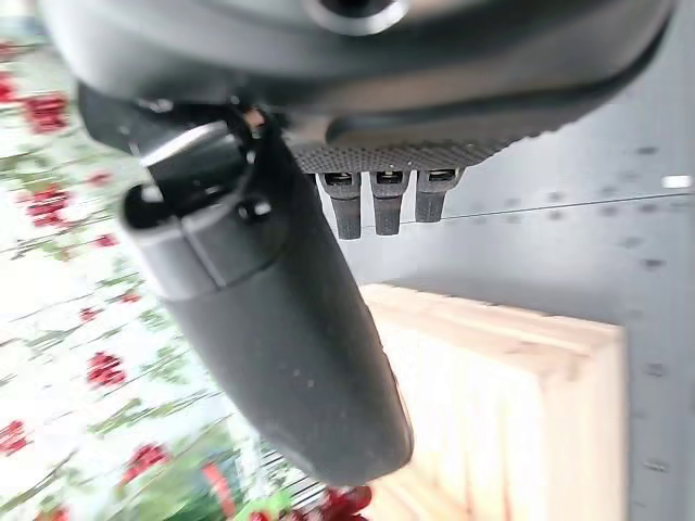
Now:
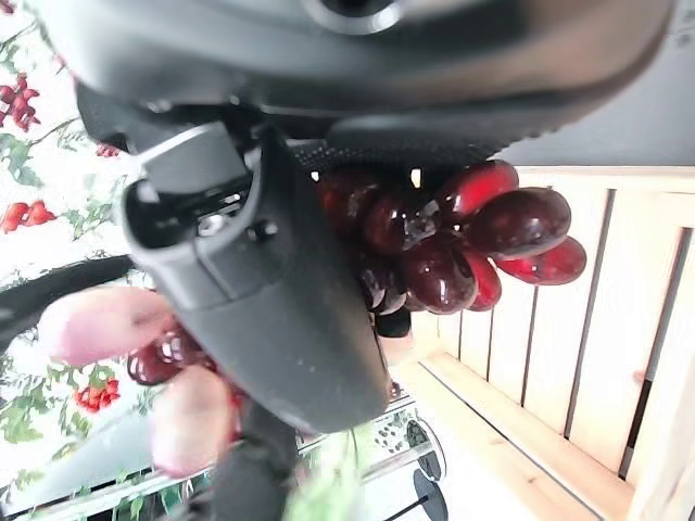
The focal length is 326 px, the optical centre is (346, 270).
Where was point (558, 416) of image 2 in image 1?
out of view
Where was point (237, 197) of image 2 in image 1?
moved
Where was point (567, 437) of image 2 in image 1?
out of view
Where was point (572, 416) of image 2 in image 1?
out of view
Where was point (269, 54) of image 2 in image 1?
on the gripper
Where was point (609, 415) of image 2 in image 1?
out of view
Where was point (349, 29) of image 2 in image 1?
on the gripper
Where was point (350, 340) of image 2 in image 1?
on the gripper
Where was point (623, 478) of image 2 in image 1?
out of view
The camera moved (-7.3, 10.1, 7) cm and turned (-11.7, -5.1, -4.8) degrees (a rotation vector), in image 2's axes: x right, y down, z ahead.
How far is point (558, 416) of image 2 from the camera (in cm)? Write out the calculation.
In image 1: out of view, so can't triangulate
Depth by eye ≈ 41.1 cm
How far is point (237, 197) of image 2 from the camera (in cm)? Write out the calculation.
In image 1: it moved, so can't triangulate
Depth by eye ≈ 5.5 cm
